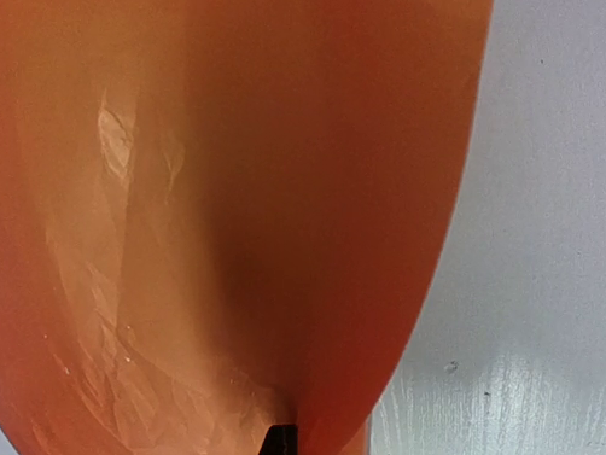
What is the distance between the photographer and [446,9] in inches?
3.06

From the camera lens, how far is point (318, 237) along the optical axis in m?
0.100

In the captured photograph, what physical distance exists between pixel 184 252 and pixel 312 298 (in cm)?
3.9

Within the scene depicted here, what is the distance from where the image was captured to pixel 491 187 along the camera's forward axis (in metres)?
0.087

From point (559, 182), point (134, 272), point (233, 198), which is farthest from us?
point (134, 272)

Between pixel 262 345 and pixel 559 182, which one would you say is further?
pixel 262 345

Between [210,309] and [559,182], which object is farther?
[210,309]

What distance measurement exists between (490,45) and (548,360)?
0.251 ft

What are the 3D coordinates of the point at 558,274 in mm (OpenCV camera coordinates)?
(59, 11, 84)

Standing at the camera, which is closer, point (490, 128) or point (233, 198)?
point (490, 128)

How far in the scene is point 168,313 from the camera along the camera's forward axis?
0.124 meters

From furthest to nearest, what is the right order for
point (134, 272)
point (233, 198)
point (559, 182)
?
point (134, 272) > point (233, 198) > point (559, 182)

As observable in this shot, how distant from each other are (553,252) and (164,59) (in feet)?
0.351

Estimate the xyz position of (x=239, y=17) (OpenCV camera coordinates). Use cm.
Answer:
(-1.5, -5.0, 8.9)

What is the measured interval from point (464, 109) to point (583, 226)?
1.50 inches

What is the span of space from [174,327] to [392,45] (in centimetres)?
10.2

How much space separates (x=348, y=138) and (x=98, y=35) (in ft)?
0.270

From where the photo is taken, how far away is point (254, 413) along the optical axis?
0.121 metres

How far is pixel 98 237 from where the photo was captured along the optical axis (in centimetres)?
12.8

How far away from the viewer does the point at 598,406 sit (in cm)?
8.4

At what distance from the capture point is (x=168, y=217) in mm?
113

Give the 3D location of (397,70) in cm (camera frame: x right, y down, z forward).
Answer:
(2.1, -3.4, 8.4)

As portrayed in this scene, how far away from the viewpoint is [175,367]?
130mm
